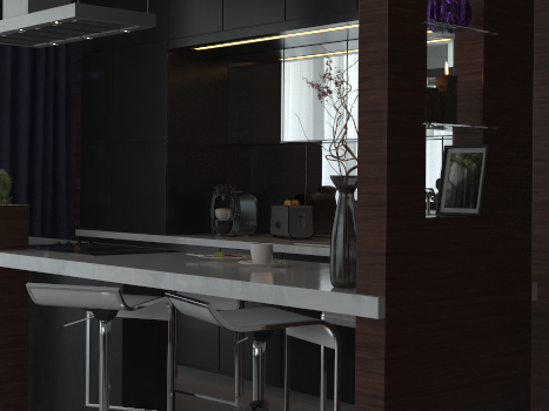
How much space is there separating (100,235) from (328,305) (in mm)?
3740

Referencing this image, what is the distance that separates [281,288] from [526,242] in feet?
2.72

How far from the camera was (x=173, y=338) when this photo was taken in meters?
4.26

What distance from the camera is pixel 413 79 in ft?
9.86

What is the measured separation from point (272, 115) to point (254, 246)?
7.75ft

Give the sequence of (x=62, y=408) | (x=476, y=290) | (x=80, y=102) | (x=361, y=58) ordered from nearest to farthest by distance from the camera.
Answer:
(x=361, y=58)
(x=476, y=290)
(x=62, y=408)
(x=80, y=102)

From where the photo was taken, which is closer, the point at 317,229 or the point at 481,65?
the point at 481,65

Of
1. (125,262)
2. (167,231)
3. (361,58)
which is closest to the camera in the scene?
(361,58)

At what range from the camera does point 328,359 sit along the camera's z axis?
5188mm

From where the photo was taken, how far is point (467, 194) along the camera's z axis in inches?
128

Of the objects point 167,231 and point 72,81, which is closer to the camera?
point 167,231

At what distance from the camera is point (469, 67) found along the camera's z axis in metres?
3.27

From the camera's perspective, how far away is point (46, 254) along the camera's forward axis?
441cm

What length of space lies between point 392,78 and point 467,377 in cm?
96

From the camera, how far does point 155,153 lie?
244 inches

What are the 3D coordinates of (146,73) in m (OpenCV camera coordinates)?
(-0.78, -0.80, 6.26)

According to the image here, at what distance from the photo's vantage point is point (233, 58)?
640 cm

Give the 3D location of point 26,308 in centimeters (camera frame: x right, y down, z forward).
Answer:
(-113, 47, 469)

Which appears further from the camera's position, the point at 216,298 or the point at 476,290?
the point at 216,298

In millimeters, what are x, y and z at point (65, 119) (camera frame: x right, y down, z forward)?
(-1376, -569, 6744)

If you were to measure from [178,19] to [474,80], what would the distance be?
3095 millimetres

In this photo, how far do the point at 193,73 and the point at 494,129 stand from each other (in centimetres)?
324

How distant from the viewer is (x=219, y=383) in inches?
220
